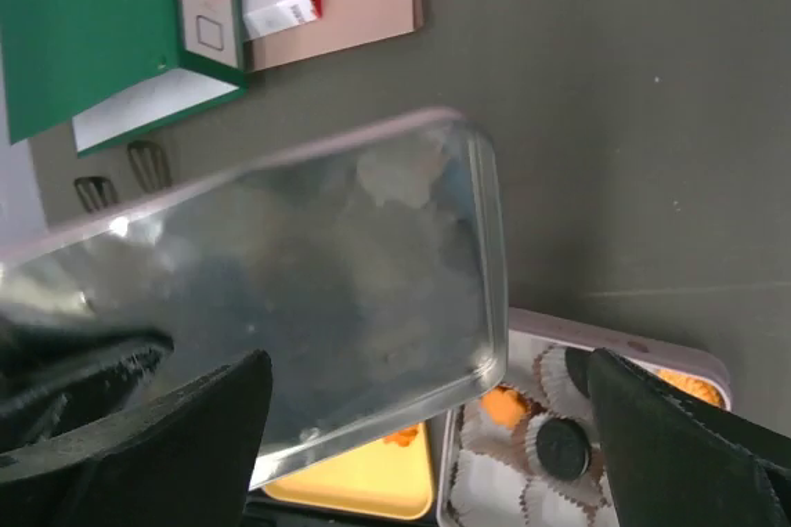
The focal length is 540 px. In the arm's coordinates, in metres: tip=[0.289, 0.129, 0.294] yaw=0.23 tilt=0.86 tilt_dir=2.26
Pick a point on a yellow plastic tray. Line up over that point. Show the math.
Yellow plastic tray: at (379, 480)
Going straight down, the gripper lands at: (608, 272)
Error right in the picture: about -0.204 m
Error up in the picture: about -0.214 m
Picture right, in the arm's axes = (cos(yaw), sin(yaw)) = (cos(0.23), sin(0.23)) = (0.974, 0.228)
Picture up, in the arm's axes = (-sin(yaw), cos(yaw)) = (-0.228, 0.974)
Move = error right * picture right + error up * picture up = -0.204 * (0.974, 0.228) + (-0.214) * (-0.228, 0.974) = (-0.150, -0.255) m
New position = tip + move = (0.289, 0.129) + (-0.150, -0.255) = (0.139, -0.126) m
Length of the move = sqrt((-0.150)^2 + (-0.255)^2) = 0.296 m
Lined up before the move (within 0.02 m)? 0.296 >= 0.02, so no
